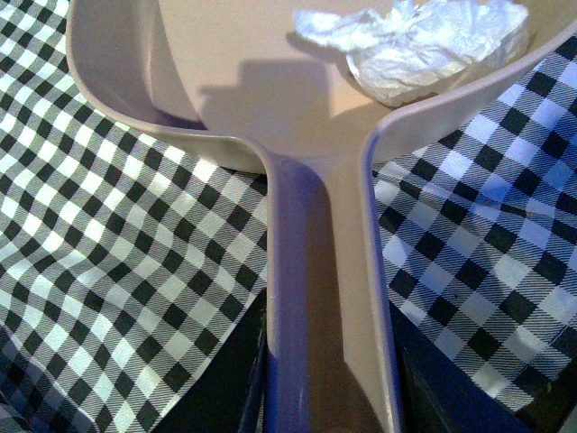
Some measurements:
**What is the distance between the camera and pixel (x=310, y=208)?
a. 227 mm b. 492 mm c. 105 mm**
c.

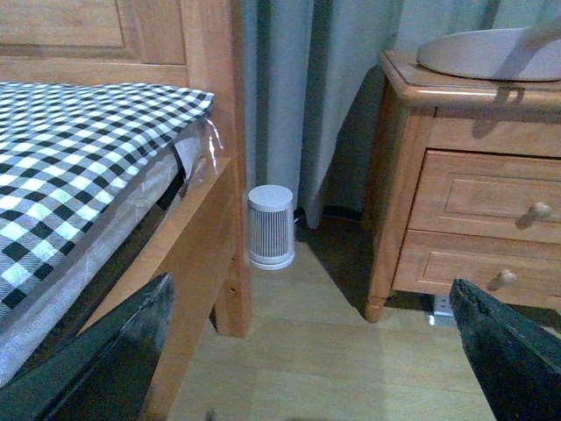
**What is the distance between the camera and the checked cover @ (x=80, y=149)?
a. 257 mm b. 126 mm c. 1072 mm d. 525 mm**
a.

